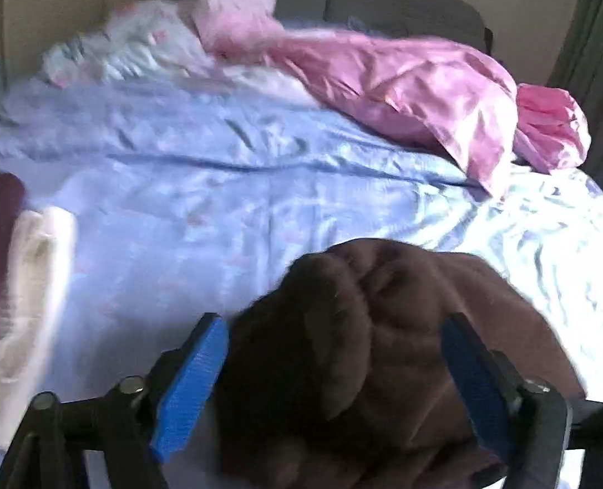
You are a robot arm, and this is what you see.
How far from the camera would you say point <403, 422> is? Answer in a sentence.
Answer: Looking through the camera, point <403, 422> is about 0.133 meters away.
Is point <440, 411> further away from the camera than point <589, 32>?
Answer: No.
How far into the scene is point <582, 50>, counting from the camera? Answer in a sentence.
Answer: Measured from the camera, point <582, 50> is 1.244 meters away.
Tell me if point <465, 190> is beyond 1 meter from the camera.
Answer: No.
how far away is point <307, 52> from the camera in this shot
Answer in a sentence.
Answer: The distance between the camera and point <307, 52> comes out to 0.562 meters.
